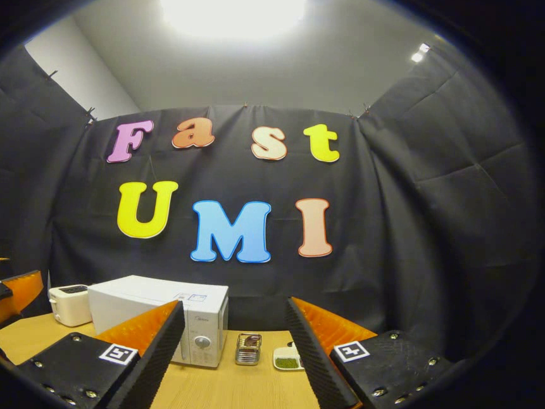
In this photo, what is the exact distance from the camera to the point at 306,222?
897 millimetres

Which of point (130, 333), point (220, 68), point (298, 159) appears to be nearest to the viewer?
point (130, 333)

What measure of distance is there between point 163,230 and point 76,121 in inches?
44.58

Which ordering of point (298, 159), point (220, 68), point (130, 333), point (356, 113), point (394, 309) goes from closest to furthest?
point (130, 333), point (394, 309), point (298, 159), point (356, 113), point (220, 68)

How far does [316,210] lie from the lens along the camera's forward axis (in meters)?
0.923

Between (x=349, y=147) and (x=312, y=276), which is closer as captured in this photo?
(x=312, y=276)

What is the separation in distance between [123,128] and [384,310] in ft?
6.079

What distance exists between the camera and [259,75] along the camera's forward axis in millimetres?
1841

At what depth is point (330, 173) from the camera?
1.007 metres

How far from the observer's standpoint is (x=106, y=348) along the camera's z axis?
44 millimetres

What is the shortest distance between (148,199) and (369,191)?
1.098 m

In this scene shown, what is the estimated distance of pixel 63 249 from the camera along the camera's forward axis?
629 millimetres

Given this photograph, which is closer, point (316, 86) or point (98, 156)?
point (98, 156)

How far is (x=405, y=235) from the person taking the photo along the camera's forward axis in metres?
0.788

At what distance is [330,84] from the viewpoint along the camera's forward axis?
74.11 inches

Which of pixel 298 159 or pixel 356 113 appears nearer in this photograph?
pixel 298 159

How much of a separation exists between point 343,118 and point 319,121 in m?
0.195

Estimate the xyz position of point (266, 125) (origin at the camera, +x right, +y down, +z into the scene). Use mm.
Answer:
(-19, -507, 1067)

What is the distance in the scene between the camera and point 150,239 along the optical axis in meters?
0.769

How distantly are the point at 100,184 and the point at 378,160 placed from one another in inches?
60.04

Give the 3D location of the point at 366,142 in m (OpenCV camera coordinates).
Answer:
(0.576, -0.419, 1.084)

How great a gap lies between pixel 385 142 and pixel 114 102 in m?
2.716

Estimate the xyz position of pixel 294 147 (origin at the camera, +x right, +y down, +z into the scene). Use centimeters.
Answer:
(12.6, -34.3, 104.0)
